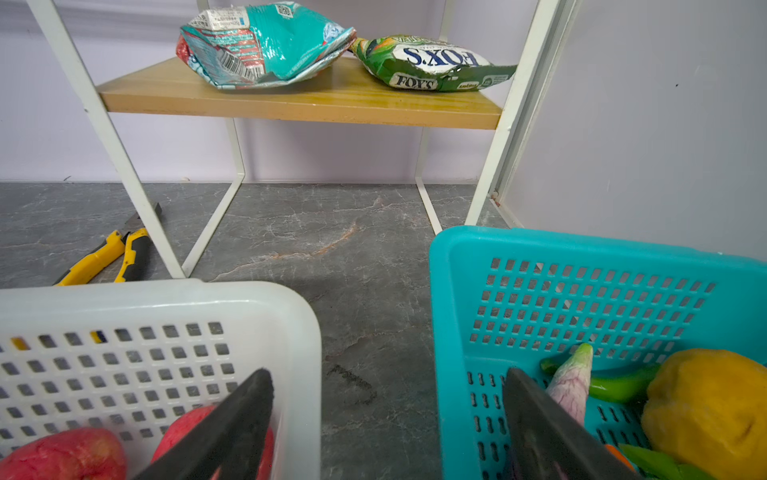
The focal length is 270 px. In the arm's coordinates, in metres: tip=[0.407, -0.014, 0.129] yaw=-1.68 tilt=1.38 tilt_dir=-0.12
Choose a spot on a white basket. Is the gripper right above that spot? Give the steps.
White basket: at (190, 334)
Going straight down, the gripper lands at: (375, 479)
Gap right in the picture ~ -0.095 m
Gap up in the picture ~ 0.034 m
Picture right, in the arm's axes = (cos(yaw), sin(yaw)) = (cos(-1.68), sin(-1.68)) = (-0.109, -0.994)
Picture up, in the arm's axes = (-sin(yaw), cos(yaw)) = (0.994, -0.109)
Move = gap right * picture right + gap up * picture up = -0.095 * (-0.109, -0.994) + 0.034 * (0.994, -0.109) = (0.044, 0.091) m
New position = tip + move = (0.407, -0.014) + (0.044, 0.091) = (0.451, 0.077) m
Length of the move = sqrt(0.044**2 + 0.091**2) = 0.101 m
Lined up (within 0.02 m)? 0.101 >= 0.02, so no
